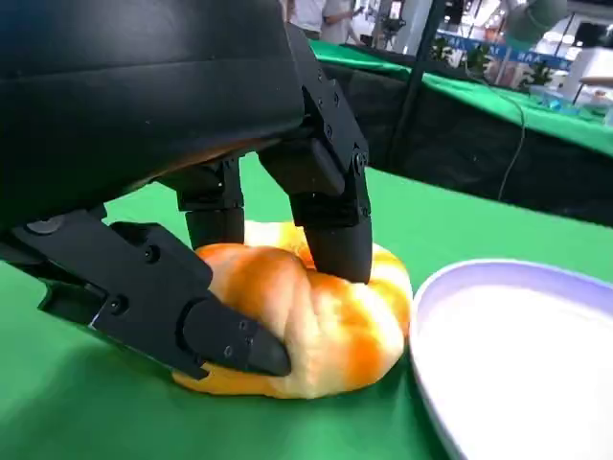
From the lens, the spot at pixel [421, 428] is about 14 centimeters away.
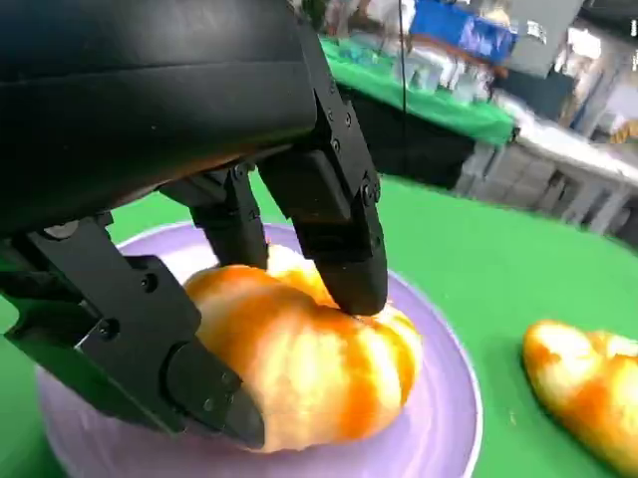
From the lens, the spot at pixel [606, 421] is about 20 centimeters away.
